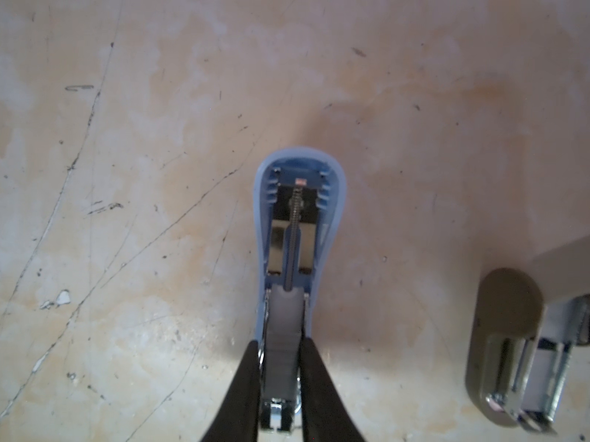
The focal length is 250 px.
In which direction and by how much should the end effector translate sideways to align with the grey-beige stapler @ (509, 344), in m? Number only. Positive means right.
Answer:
0.095
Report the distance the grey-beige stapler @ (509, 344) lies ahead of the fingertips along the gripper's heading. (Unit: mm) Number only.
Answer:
5
